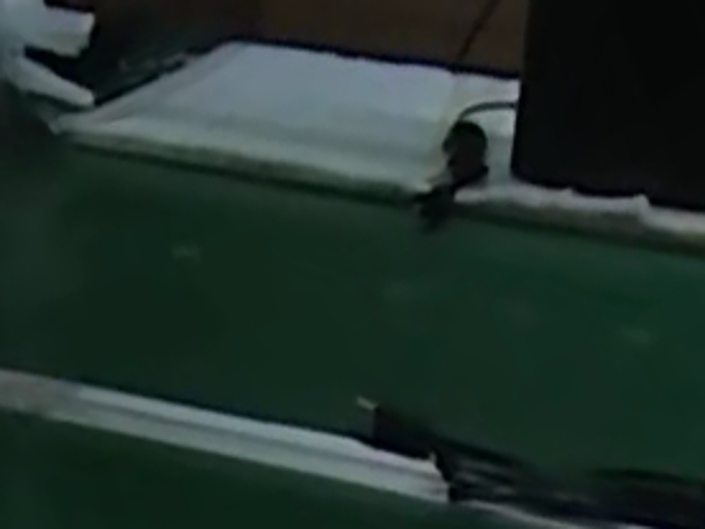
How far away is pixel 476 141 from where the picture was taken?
127.8 centimetres

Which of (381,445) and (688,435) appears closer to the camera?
(381,445)

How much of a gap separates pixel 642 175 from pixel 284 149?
33.0cm

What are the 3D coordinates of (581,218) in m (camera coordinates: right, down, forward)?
(0.171, -0.035, 1.124)

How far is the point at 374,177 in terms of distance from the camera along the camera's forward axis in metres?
1.308

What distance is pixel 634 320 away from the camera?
1004mm

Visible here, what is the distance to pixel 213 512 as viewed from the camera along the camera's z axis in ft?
2.723

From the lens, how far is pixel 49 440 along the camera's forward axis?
85.7cm

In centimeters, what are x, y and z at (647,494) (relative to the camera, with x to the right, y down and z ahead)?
(14.6, 11.4, 74.7)

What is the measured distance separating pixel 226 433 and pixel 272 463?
0.146 feet

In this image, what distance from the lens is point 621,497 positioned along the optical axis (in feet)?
2.453

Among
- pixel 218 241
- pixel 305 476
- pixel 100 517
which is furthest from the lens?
pixel 218 241

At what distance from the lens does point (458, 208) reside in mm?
1167

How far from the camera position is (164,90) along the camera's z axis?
1429mm

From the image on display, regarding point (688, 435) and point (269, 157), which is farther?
point (269, 157)

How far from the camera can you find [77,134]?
1322 mm

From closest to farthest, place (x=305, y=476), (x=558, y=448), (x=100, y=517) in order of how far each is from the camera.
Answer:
(x=305, y=476)
(x=100, y=517)
(x=558, y=448)

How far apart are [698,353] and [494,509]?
294 mm

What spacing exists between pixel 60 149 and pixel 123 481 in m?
0.554

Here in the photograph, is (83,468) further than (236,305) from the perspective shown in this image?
No

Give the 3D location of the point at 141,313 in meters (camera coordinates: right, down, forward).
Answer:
(-0.192, 0.044, 1.344)

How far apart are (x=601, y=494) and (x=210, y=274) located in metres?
0.642

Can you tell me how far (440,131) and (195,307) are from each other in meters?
0.276
